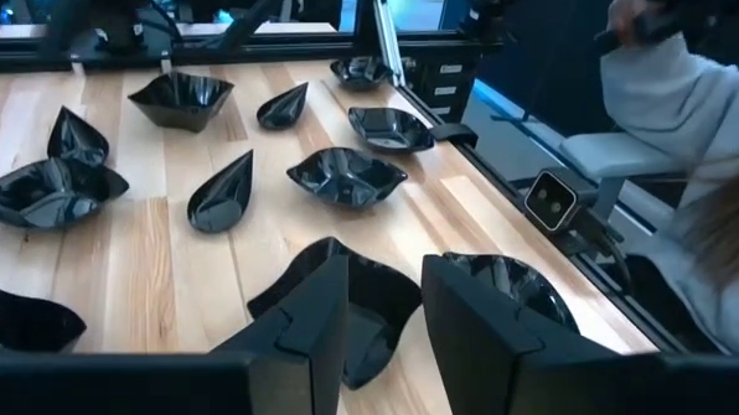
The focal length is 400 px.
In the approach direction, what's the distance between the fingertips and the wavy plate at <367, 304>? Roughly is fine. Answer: 14 cm from the fingertips.
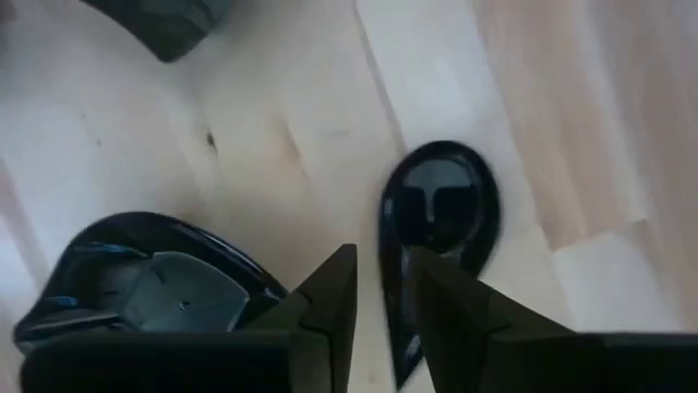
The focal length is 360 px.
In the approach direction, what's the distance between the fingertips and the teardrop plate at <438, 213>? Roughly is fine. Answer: 4 cm from the fingertips.
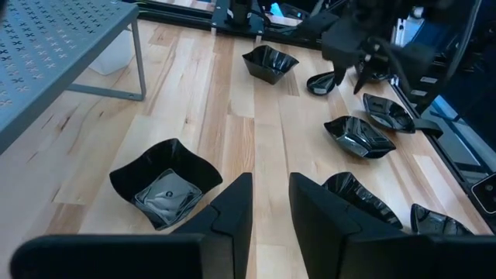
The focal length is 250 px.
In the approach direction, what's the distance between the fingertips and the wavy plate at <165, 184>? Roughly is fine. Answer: 15 cm from the fingertips.
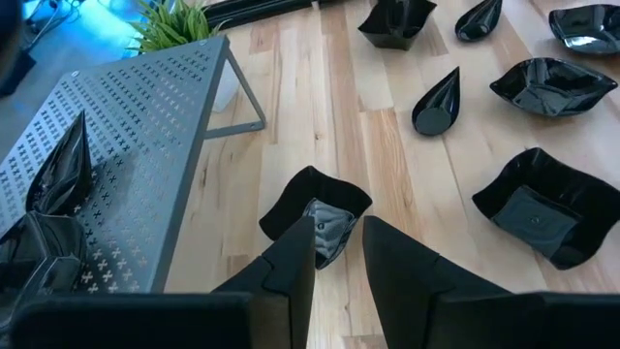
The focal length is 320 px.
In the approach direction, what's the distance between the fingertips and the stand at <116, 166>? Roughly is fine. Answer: 15 cm from the fingertips.
